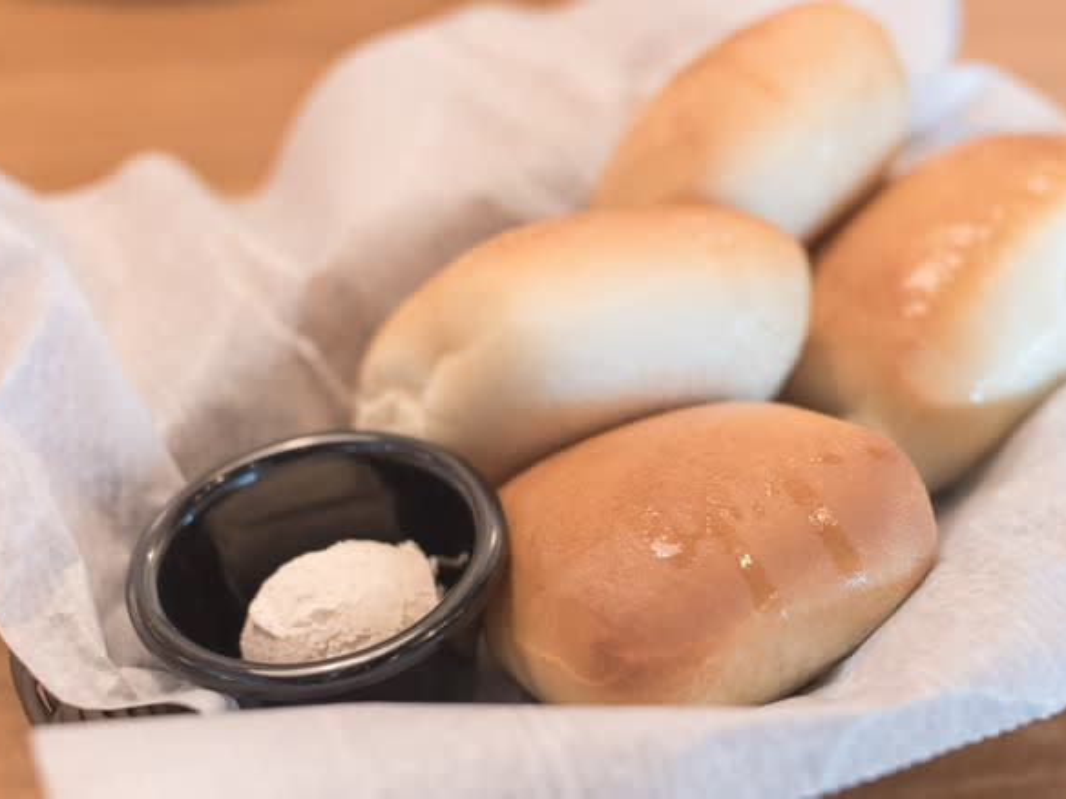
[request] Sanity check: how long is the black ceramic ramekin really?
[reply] Approximately 68 mm
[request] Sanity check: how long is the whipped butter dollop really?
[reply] Approximately 35 mm
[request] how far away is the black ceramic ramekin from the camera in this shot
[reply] Approximately 266 mm
